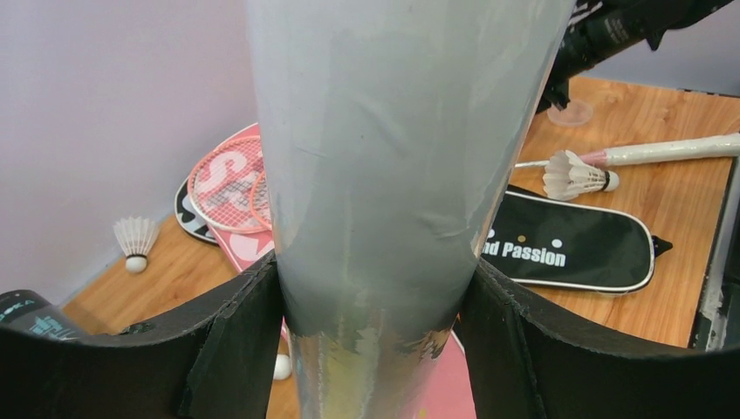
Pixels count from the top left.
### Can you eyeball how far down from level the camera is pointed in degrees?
47°

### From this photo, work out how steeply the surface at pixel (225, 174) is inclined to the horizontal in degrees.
5°

